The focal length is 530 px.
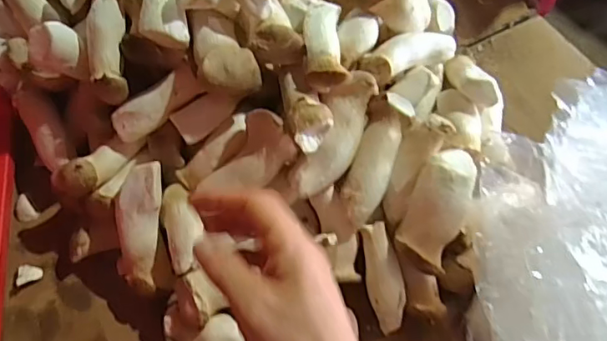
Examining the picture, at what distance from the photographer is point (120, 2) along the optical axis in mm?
446

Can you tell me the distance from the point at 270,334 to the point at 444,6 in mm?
479

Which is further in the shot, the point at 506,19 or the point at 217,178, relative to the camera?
the point at 506,19

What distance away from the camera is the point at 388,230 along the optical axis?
1.595 feet

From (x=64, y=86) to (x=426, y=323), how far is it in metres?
0.403

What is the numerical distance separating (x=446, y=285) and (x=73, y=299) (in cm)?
33.5

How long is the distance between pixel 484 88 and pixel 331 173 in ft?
0.544

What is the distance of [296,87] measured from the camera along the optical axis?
1.466 feet

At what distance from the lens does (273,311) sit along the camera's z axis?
0.268 m

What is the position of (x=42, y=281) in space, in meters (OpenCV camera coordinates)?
(-0.243, 0.103, 0.468)

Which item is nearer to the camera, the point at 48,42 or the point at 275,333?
the point at 275,333

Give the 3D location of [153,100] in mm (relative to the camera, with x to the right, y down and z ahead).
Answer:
(-133, -62, 446)

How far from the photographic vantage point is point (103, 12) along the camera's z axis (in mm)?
433

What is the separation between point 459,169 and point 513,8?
0.324m

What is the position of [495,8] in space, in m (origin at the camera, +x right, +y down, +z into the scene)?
(0.231, -0.200, 0.669)

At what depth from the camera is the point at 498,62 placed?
2.114 ft

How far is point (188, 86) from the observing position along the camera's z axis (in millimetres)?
452

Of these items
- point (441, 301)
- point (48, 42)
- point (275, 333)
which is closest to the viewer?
point (275, 333)

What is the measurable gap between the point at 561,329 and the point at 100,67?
38.2 cm

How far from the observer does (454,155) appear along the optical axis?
466mm

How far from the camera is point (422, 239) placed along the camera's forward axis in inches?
17.76

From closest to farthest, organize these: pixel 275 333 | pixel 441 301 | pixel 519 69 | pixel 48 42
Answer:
pixel 275 333, pixel 48 42, pixel 441 301, pixel 519 69

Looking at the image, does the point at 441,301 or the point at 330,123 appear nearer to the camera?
the point at 330,123
